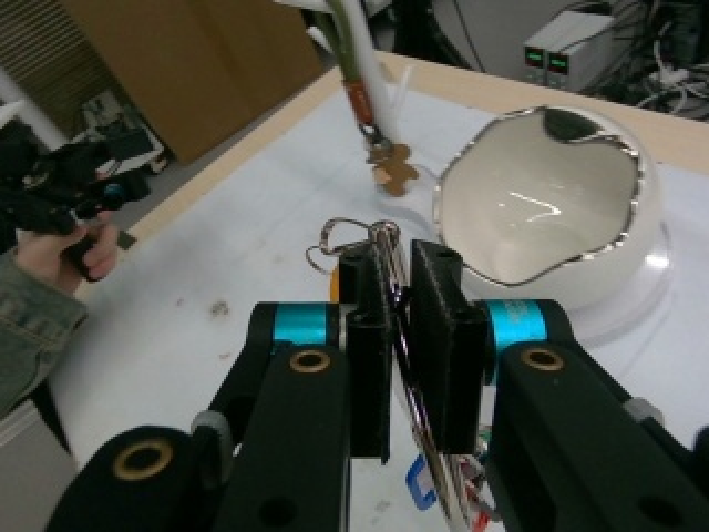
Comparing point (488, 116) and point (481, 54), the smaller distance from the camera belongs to point (488, 116).
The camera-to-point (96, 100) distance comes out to 2.007 metres.
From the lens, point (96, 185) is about 0.364 metres away.
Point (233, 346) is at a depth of 0.417 metres.
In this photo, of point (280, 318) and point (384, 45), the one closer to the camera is point (280, 318).
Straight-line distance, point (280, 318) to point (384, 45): 1.894 metres.
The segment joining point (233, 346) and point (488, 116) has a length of 0.343 metres.
